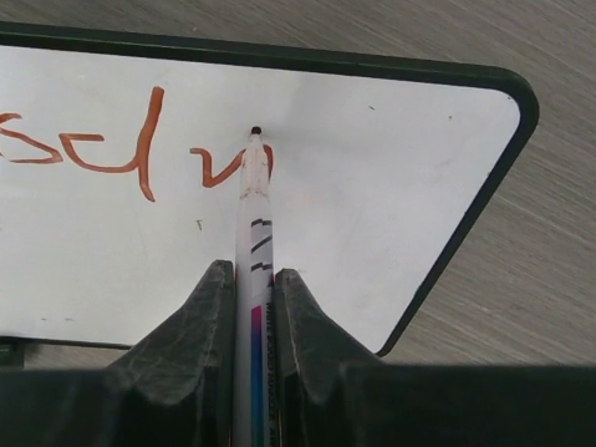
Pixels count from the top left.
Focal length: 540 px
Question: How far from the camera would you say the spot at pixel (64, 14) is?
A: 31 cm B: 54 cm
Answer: A

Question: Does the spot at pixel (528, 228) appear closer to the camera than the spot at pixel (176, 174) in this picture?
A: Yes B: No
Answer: B

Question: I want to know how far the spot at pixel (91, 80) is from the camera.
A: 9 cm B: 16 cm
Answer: B

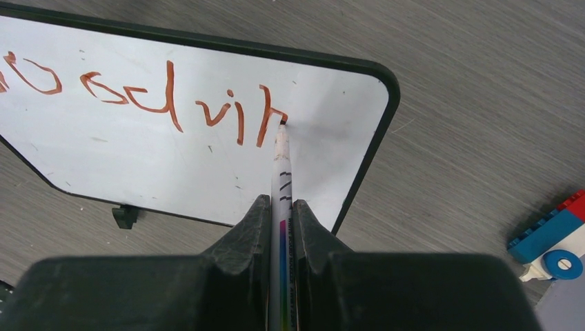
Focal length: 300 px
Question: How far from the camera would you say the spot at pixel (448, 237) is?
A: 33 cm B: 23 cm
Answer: A

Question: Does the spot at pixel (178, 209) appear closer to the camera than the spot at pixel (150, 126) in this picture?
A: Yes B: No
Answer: B

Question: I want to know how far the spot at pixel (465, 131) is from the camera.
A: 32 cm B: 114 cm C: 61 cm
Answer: A

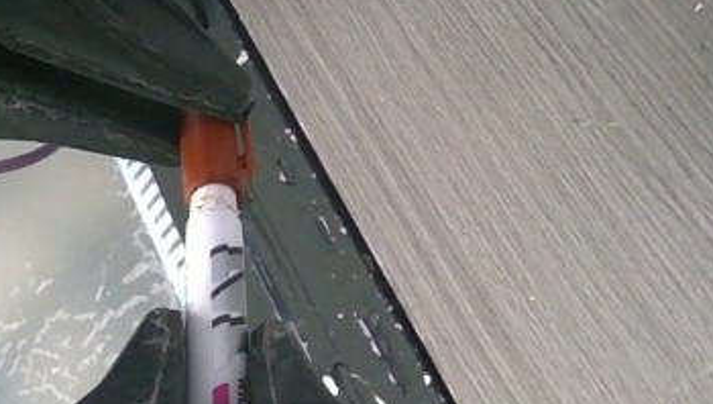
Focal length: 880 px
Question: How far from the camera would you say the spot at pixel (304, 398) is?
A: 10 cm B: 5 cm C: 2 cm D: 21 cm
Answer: A

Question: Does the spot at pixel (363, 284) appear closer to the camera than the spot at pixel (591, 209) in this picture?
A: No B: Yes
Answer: A

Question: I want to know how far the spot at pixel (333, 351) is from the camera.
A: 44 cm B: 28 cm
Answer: A

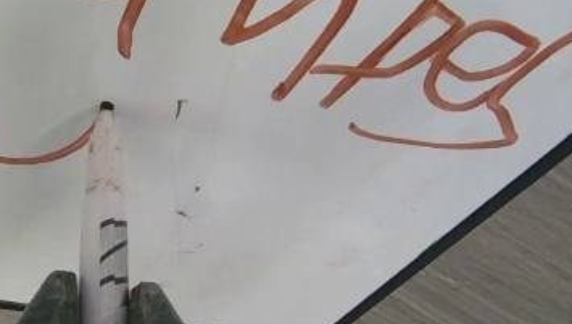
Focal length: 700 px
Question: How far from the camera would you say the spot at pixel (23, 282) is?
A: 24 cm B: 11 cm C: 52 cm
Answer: A

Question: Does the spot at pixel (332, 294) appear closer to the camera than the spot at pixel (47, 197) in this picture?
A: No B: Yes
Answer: A

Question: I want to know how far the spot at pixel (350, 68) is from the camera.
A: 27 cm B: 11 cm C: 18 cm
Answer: C

